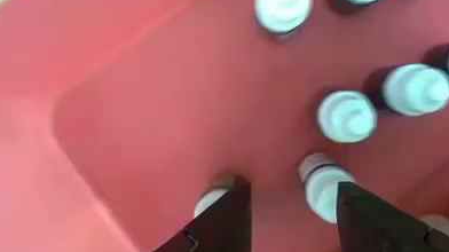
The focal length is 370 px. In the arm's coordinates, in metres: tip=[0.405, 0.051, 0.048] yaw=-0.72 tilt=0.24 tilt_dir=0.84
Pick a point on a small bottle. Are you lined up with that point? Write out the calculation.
Small bottle: pixel (322, 175)
Going straight down, the gripper lands at: (289, 166)
Gap right in the picture ~ 0.009 m
Gap up in the picture ~ 0.003 m
Picture right, in the arm's axes = (cos(yaw), sin(yaw)) = (cos(-0.72), sin(-0.72)) = (0.752, -0.659)
Picture up, in the arm's axes = (-sin(yaw), cos(yaw)) = (0.659, 0.752)
Move = gap right * picture right + gap up * picture up = 0.009 * (0.752, -0.659) + 0.003 * (0.659, 0.752) = (0.009, -0.004) m
Target = tip + move = (0.405, 0.051) + (0.009, -0.004) = (0.414, 0.047) m
Length of the move = sqrt(0.009**2 + (-0.004)**2) = 0.010 m
Lined up (within 0.02 m)? 0.010 < 0.02, so yes
